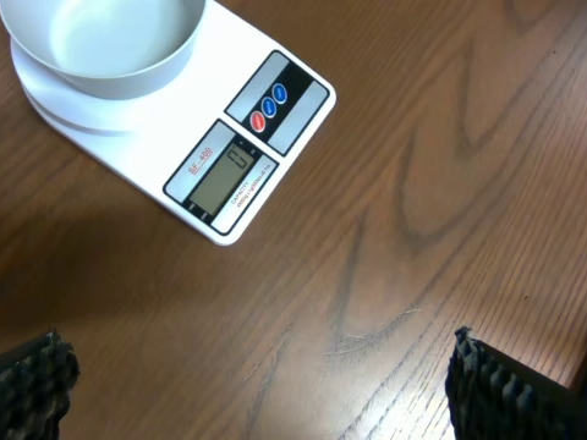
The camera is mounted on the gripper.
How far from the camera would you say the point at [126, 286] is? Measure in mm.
The camera is 266 mm from the point at [126, 286].
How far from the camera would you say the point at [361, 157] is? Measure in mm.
Somewhere near 319 mm.
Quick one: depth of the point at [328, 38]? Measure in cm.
34.0 cm.
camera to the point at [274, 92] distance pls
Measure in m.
0.298 m, roughly.
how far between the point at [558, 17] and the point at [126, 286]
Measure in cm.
Close to 45.0 cm.
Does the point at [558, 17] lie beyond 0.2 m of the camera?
Yes.
